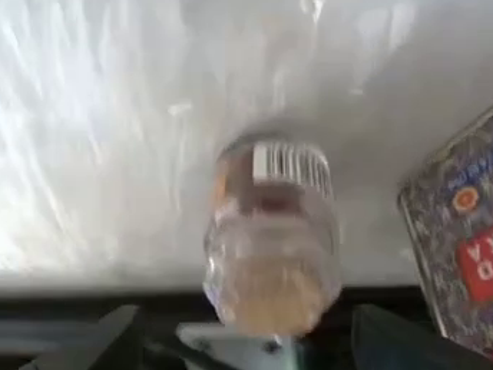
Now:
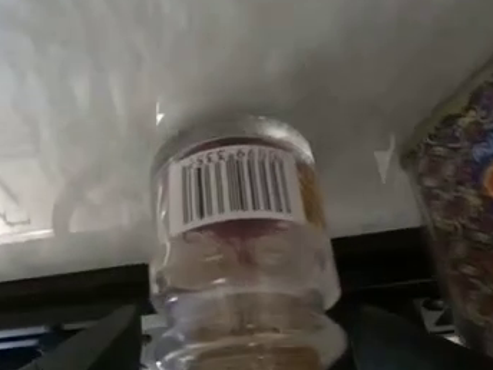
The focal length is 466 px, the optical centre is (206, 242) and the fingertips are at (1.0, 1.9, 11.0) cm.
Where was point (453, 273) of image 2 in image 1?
[430, 263]
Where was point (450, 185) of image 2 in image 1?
[431, 206]
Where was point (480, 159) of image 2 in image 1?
[452, 189]
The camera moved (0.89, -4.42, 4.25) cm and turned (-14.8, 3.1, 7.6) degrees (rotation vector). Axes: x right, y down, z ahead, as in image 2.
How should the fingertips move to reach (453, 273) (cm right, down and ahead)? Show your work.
Match in image 1: (430, 263)
Lens distortion: small
With the camera's turn undone = (430, 263) rotated by (14.8, -3.1, -7.6) degrees = (399, 114)
Parallax in y = 114 - 273 = -159 px
Pixels from centre = 114 - 242 = -128 px
Depth = (focal length * move down - pixels from centre * move ahead) / parallax = (466 * (-4.42) - (-128) * 4.25) / (-159) = (-2059.72 - (-544)) / (-159) = -1515.72 / (-159) = 9.5 cm
Right of the camera = (x - centre x) * depth / focal length = (453 - 206) * 9.5 / 466 = 5.0 cm
Down from the camera = (y - centre y) * depth / focal length = (273 - 242) * 9.5 / 466 = 0.6 cm
From the fingertips = (right, down, depth) - fingertips = (5.0, 0.6, 9.5) - (1.0, 1.9, 11.0) = (4.0, -1.3, -1.5) cm
Between the fingers? maybe
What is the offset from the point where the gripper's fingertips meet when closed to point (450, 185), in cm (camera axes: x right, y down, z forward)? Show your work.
Match in image 1: (431, 206)
Lens distortion: small
With the camera's turn undone = (431, 206) rotated by (14.8, -3.1, -7.6) degrees = (399, 53)
Parallax in y = 53 - 185 = -132 px
Pixels from centre = 53 - 242 = -189 px
Depth = (focal length * move down - pixels from centre * move ahead) / parallax = (466 * (-4.42) - (-189) * 4.25) / (-132) = (-2059.72 - (-803.25)) / (-132) = -1256.47 / (-132) = 9.5 cm
Right of the camera = (x - centre x) * depth / focal length = (450 - 206) * 9.5 / 466 = 5.0 cm
Down from the camera = (y - centre y) * depth / focal length = (185 - 242) * 9.5 / 466 = -1.2 cm
From the fingertips = (right, down, depth) - fingertips = (5.0, -1.2, 9.5) - (1.0, 1.9, 11.0) = (4.0, -3.1, -1.5) cm
Between the fingers? no
